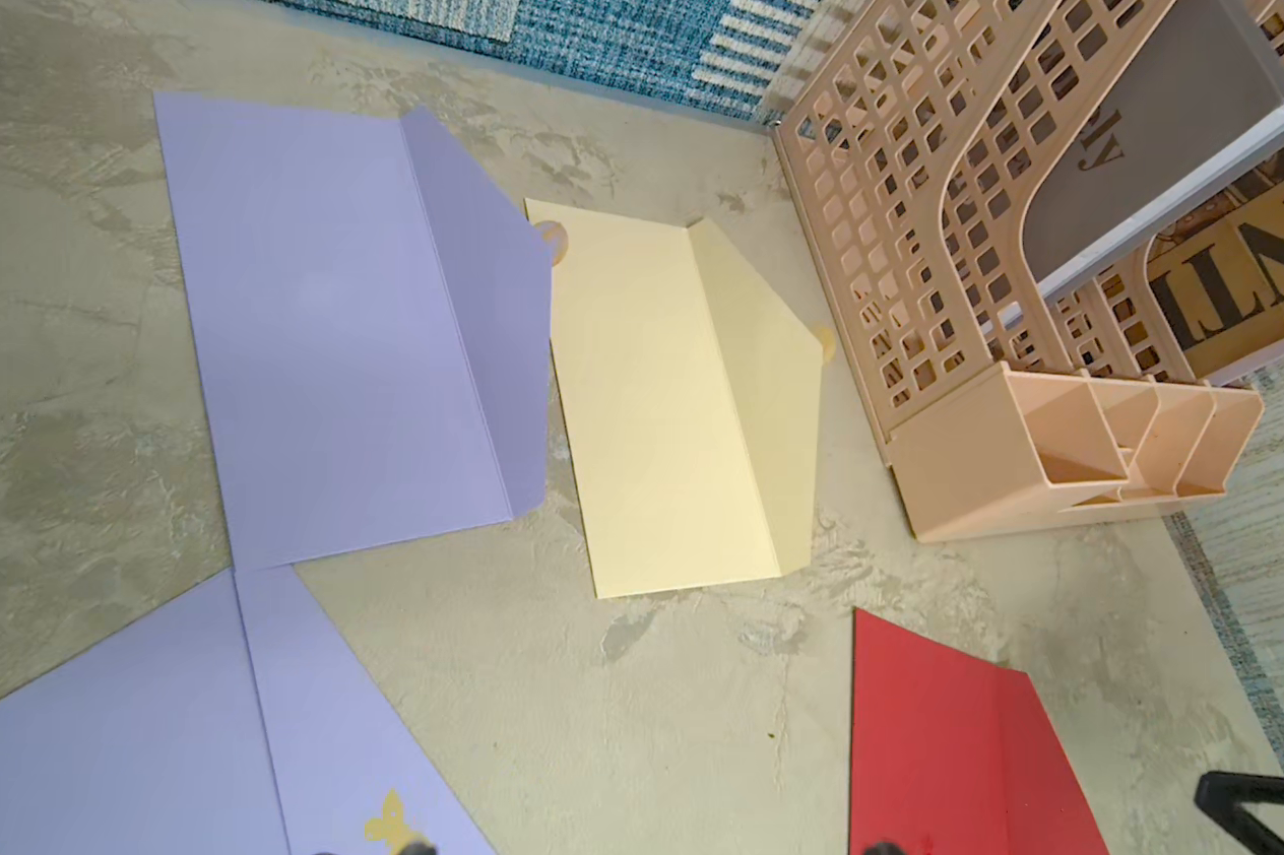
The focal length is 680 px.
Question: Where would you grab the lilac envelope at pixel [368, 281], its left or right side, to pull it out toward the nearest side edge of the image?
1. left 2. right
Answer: 1

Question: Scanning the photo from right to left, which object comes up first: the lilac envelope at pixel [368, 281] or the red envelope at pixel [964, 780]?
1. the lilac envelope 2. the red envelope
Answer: 2

